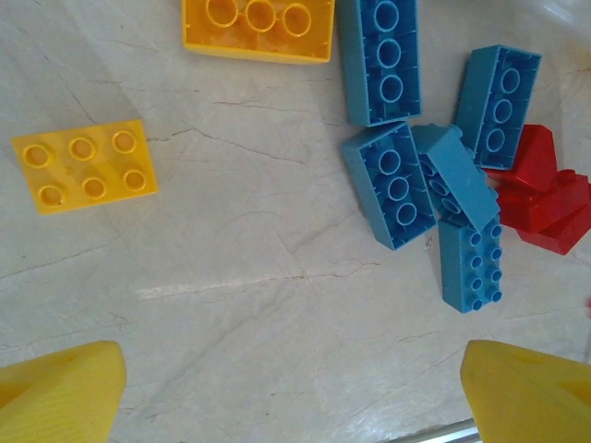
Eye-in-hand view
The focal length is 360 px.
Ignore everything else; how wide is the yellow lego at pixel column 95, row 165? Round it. 3 centimetres.
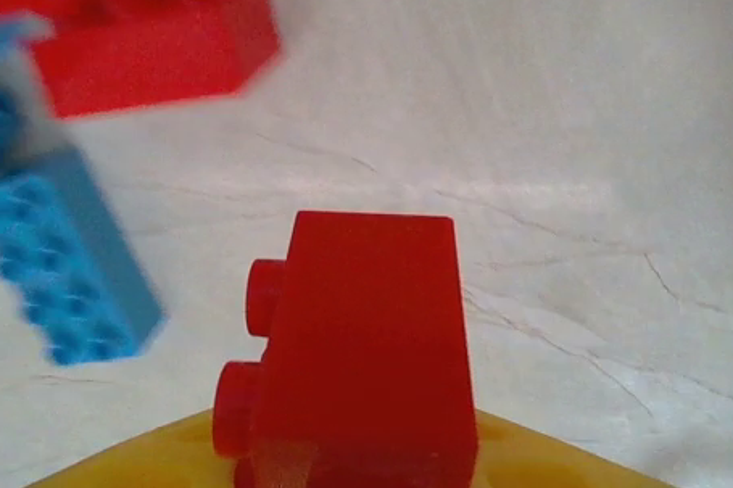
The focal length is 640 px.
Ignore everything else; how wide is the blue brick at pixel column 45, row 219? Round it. 3 centimetres.
